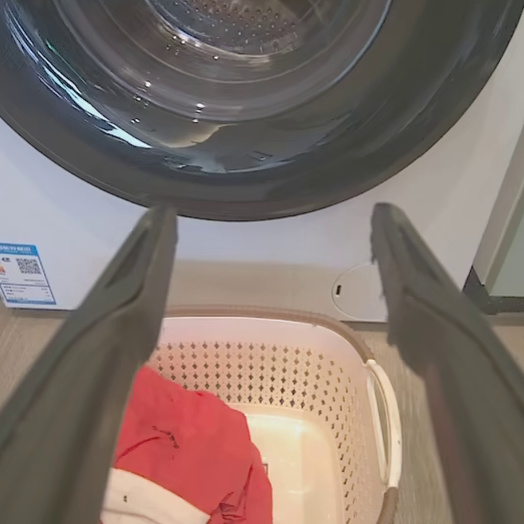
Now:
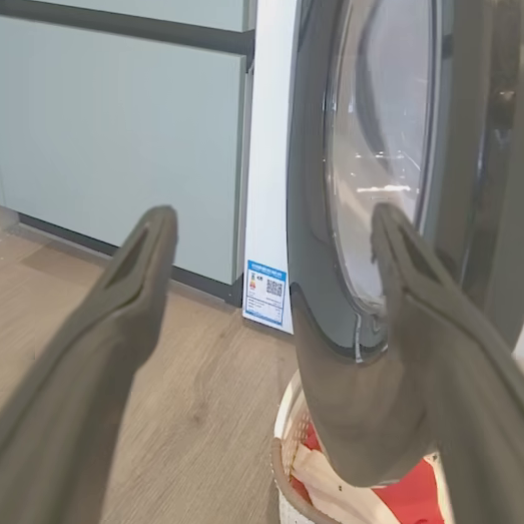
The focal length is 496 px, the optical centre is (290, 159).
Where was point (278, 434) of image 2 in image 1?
hidden
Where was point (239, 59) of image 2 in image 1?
out of view
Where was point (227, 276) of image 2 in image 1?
out of view
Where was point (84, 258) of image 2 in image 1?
out of view
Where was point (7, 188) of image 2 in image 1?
out of view
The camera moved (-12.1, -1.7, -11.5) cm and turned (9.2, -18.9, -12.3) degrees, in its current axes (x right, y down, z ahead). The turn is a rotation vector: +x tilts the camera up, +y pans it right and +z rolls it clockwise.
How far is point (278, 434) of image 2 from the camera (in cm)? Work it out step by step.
Match in image 1: hidden, so can't triangulate
Depth ≈ 50.2 cm
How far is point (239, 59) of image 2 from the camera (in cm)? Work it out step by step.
Match in image 1: out of view, so can't triangulate
Depth ≈ 64.7 cm
